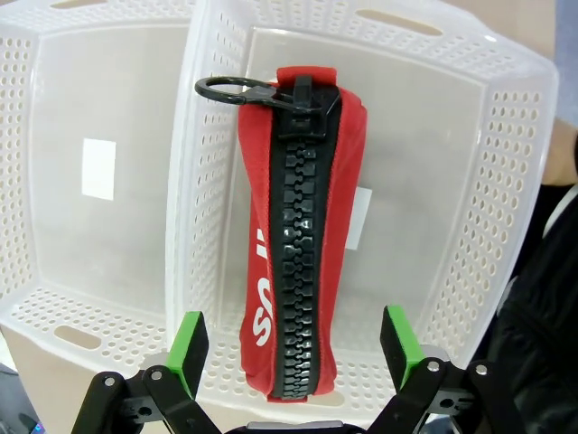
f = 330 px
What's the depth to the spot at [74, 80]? 8.8 inches
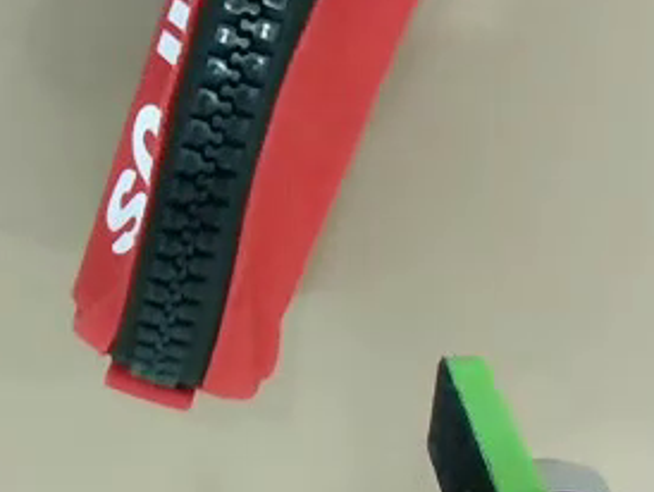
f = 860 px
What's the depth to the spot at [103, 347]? 10.1 inches
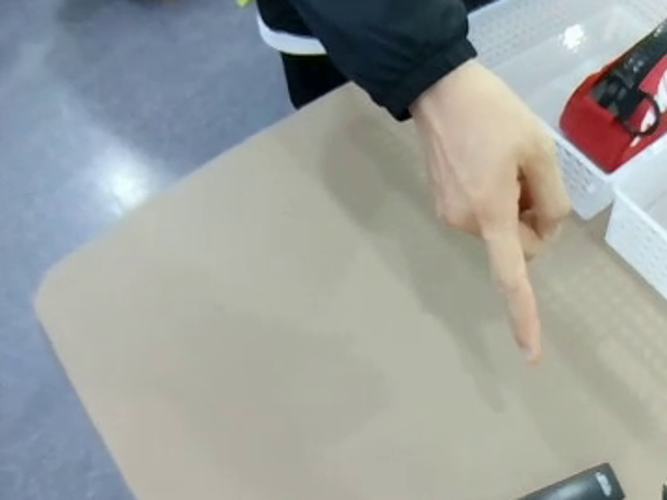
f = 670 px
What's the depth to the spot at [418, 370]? 19.4 inches
